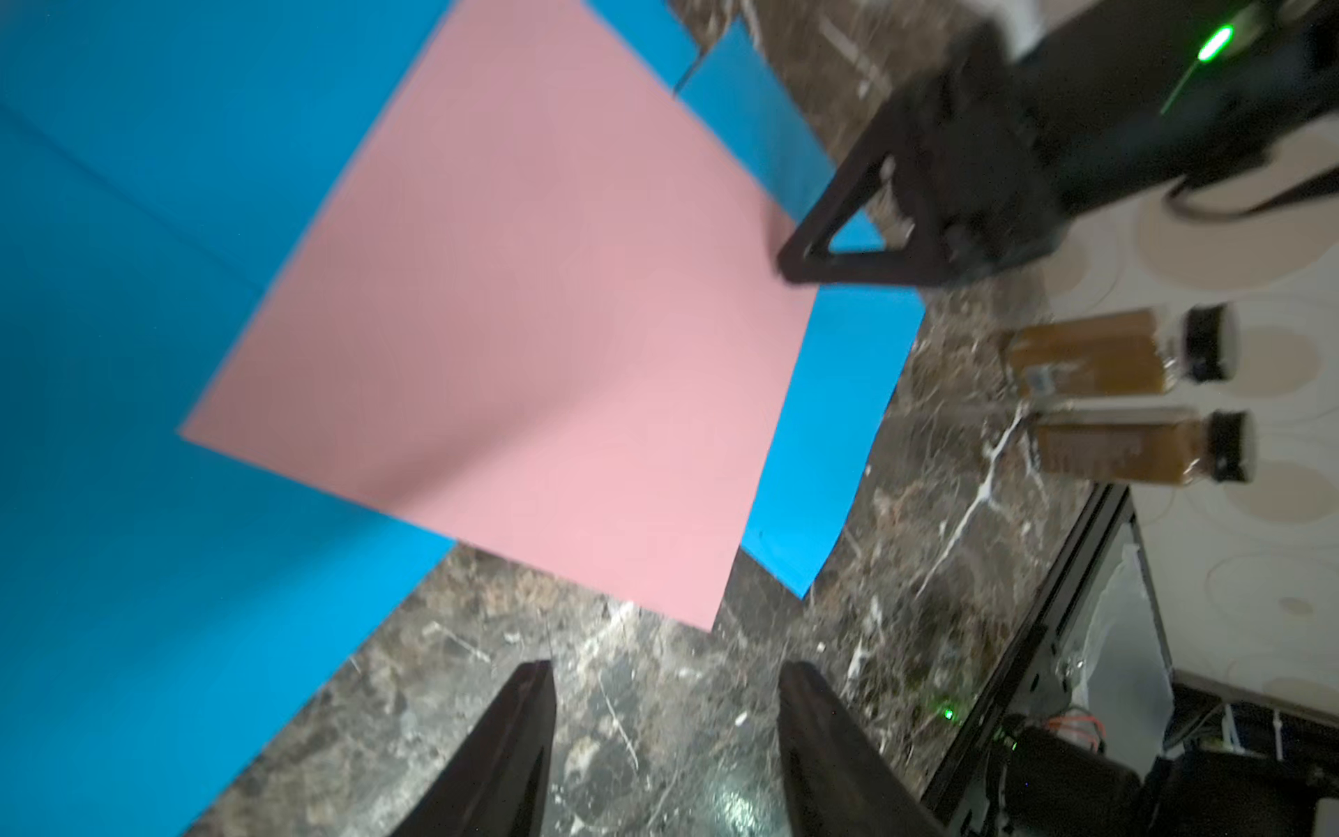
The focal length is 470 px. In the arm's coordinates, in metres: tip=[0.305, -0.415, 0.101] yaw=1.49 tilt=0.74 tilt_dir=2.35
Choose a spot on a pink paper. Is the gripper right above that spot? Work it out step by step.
Pink paper: at (513, 358)
Spot straight below the gripper: (542, 582)
Gap right in the picture ~ -0.012 m
Gap up in the picture ~ 0.074 m
Picture right, in the arm's axes = (cos(yaw), sin(yaw)) = (cos(1.49), sin(1.49)) = (0.081, 0.997)
Picture up, in the arm's axes = (-sin(yaw), cos(yaw)) = (-0.997, 0.081)
Move = gap right * picture right + gap up * picture up = -0.012 * (0.081, 0.997) + 0.074 * (-0.997, 0.081) = (-0.075, -0.006) m
Target = tip + move = (0.305, -0.415) + (-0.075, -0.006) = (0.230, -0.421) m
Length of the move = sqrt((-0.075)**2 + (-0.006)**2) = 0.075 m
Lined up (within 0.02 m)? 0.075 >= 0.02, so no
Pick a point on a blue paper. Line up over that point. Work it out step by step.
Blue paper: at (197, 585)
Spot straight below the gripper: (542, 582)
Gap right in the picture ~ -0.093 m
Gap up in the picture ~ 0.012 m
Picture right, in the arm's axes = (cos(yaw), sin(yaw)) = (cos(1.49), sin(1.49)) = (0.081, 0.997)
Picture up, in the arm's axes = (-sin(yaw), cos(yaw)) = (-0.997, 0.081)
Move = gap right * picture right + gap up * picture up = -0.093 * (0.081, 0.997) + 0.012 * (-0.997, 0.081) = (-0.019, -0.092) m
Target = tip + move = (0.305, -0.415) + (-0.019, -0.092) = (0.286, -0.507) m
Length of the move = sqrt((-0.019)**2 + (-0.092)**2) = 0.094 m
Lined up already (within 0.02 m)? 0.094 >= 0.02, so no
